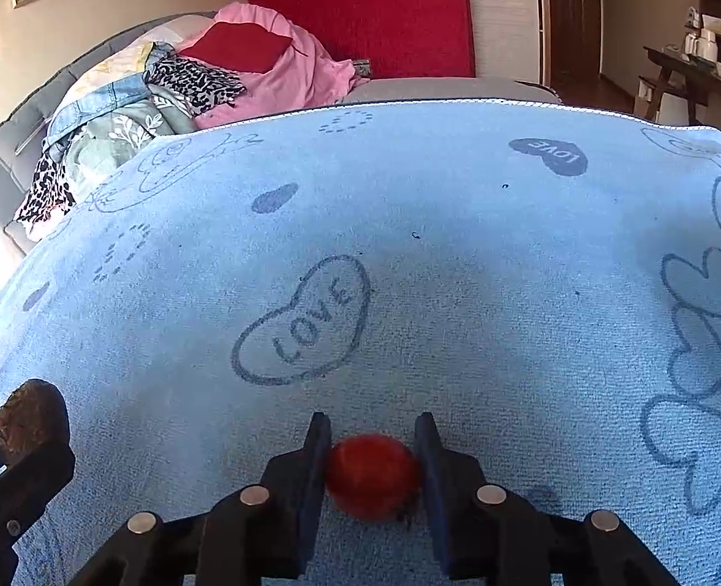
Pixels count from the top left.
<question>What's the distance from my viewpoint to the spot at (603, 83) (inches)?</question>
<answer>Around 129.7 inches.</answer>
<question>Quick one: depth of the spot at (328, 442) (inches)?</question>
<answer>That's 4.4 inches.</answer>
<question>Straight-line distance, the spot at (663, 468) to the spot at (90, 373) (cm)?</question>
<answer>Roughly 27.2 centimeters.</answer>
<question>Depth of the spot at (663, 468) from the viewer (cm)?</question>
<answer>Maybe 9.0 centimeters.</answer>
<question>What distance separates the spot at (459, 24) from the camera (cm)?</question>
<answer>About 217.1 centimeters from the camera.</answer>
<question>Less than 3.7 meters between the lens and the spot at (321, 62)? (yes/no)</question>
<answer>yes</answer>
